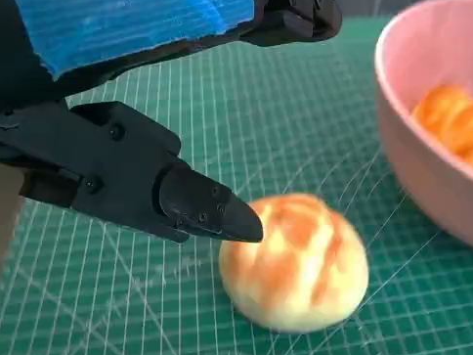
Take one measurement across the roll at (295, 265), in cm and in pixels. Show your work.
Actual size ~ 7.4 cm
Opposite edges: (256, 324), (334, 210)
Size in the image = sqrt((334 - 256)**2 + (324 - 210)**2) = 138 px
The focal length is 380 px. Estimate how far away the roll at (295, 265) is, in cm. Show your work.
Distance from the camera = focal length * actual size / size in the image = 380 * 7.4 / 138 = 20.4 cm
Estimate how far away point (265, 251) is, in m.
0.195
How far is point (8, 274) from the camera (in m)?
0.231
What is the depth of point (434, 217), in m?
0.214
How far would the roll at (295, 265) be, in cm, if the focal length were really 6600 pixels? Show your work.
Distance from the camera = focal length * actual size / size in the image = 6600 * 7.4 / 138 = 353.9 cm
